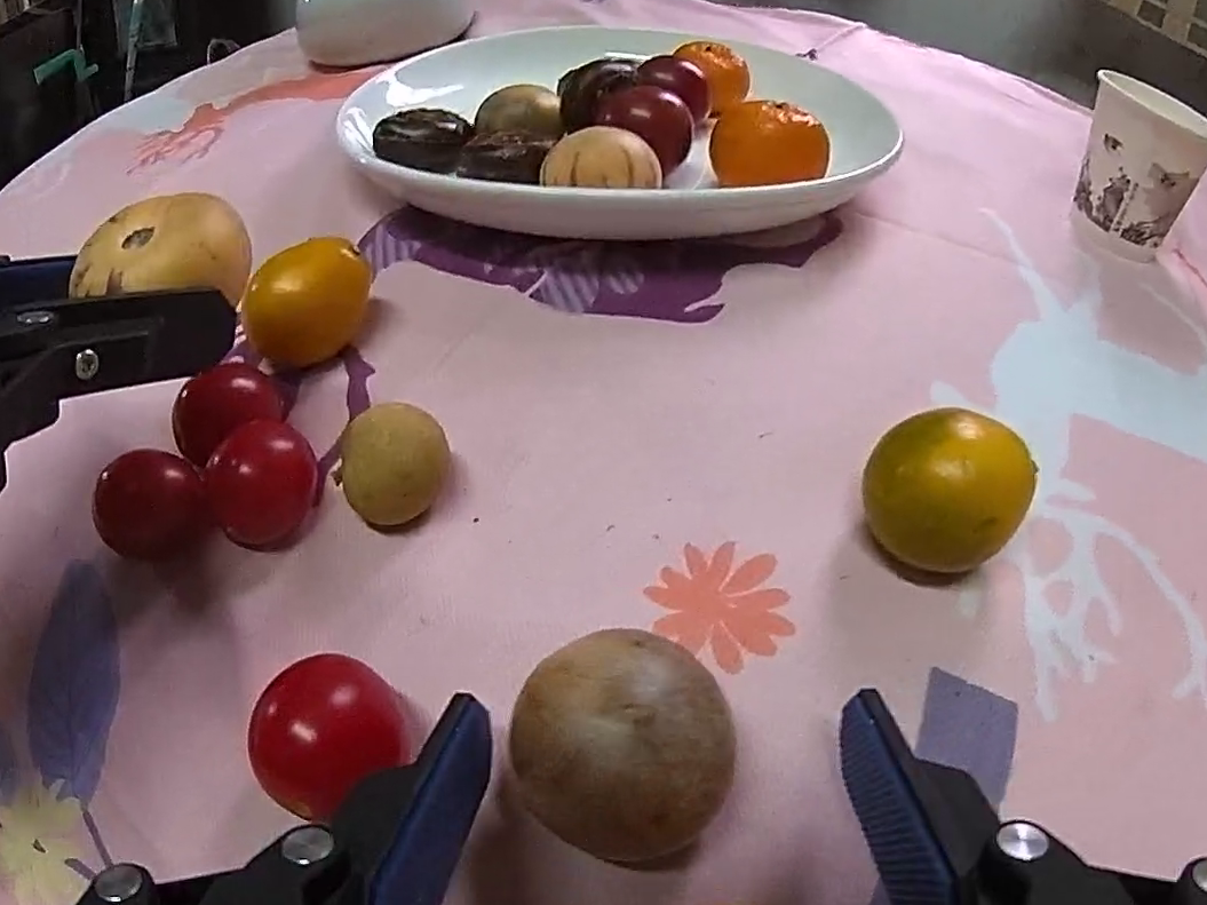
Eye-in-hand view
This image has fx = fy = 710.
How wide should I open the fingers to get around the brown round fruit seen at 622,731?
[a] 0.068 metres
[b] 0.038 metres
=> b
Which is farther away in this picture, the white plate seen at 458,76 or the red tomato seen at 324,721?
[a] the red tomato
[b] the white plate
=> b
